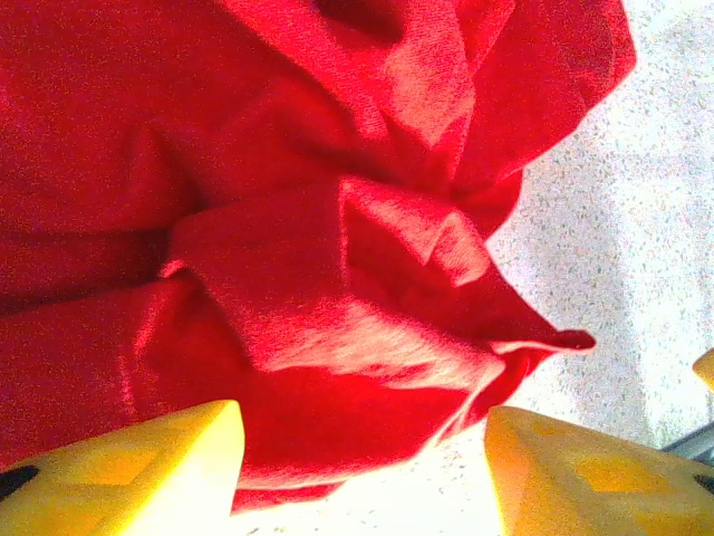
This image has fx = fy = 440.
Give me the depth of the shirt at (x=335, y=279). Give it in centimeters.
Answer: 10.0 centimeters
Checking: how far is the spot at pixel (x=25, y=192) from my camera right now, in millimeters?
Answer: 97 millimeters
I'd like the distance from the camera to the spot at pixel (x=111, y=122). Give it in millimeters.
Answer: 96 millimeters
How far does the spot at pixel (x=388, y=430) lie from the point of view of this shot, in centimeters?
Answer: 13.3 centimeters
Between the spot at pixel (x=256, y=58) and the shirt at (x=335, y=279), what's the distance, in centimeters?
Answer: 5.2 centimeters
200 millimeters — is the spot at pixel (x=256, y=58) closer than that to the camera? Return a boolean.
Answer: true
